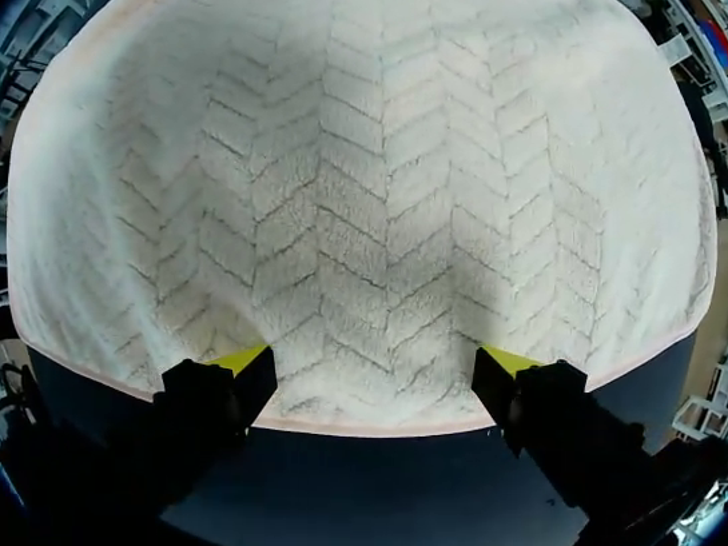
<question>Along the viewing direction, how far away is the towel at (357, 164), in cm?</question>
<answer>9.9 cm</answer>
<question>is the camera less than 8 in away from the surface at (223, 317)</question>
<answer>Yes</answer>
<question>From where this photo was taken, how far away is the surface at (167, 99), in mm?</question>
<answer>100 mm</answer>
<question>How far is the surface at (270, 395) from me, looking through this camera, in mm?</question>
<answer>95 mm</answer>
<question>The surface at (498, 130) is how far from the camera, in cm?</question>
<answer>9.7 cm</answer>
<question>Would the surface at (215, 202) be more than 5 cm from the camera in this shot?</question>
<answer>Yes</answer>
